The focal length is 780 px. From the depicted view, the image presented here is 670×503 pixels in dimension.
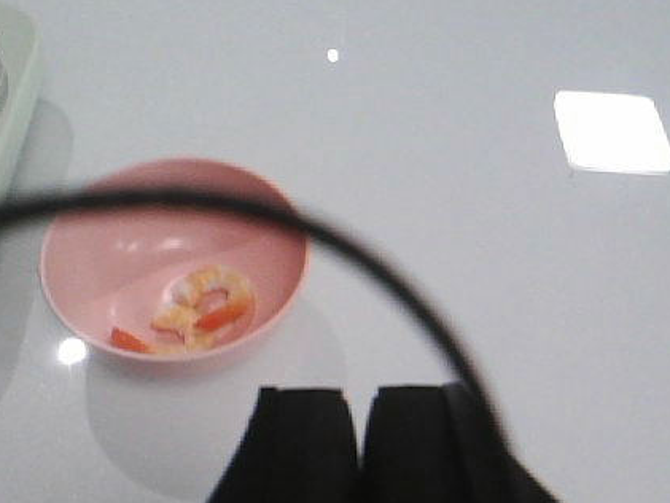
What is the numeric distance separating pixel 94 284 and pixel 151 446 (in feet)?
0.304

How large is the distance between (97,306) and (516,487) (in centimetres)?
36.3

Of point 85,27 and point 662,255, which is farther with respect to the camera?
point 85,27

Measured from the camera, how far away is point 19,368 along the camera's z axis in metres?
0.417

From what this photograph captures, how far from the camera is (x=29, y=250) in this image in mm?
465

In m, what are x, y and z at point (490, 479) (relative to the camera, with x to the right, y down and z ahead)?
(0.018, 0.026, 0.091)

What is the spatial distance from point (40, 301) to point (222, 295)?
10.2cm

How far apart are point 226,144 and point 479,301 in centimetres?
20.2

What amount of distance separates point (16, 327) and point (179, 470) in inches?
4.94

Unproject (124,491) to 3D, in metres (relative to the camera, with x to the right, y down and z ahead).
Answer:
(-0.100, 0.114, 0.380)

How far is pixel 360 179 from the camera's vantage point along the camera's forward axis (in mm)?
523

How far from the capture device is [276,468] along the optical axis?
0.304 feet

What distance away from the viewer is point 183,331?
1.377ft

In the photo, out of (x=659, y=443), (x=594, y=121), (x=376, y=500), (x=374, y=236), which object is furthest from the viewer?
(x=594, y=121)

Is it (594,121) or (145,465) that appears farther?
(594,121)

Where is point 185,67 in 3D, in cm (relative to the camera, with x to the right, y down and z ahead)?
(-11.1, -13.7, 58.1)

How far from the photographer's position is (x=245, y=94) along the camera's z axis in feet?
1.865

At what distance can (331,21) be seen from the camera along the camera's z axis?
0.634 meters

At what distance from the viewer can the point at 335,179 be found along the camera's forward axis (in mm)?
521

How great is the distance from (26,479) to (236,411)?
0.340ft

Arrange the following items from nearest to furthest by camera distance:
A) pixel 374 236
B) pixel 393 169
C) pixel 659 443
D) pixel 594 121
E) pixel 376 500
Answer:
pixel 376 500, pixel 659 443, pixel 374 236, pixel 393 169, pixel 594 121

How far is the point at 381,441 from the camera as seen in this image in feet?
0.336

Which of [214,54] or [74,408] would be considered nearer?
[74,408]
